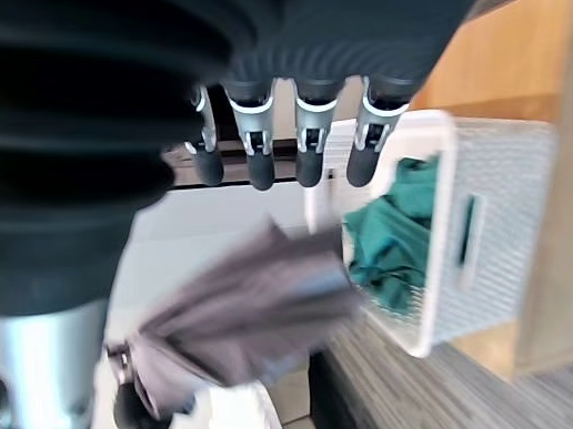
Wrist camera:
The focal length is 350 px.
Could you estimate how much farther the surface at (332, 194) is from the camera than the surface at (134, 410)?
~13.8 inches
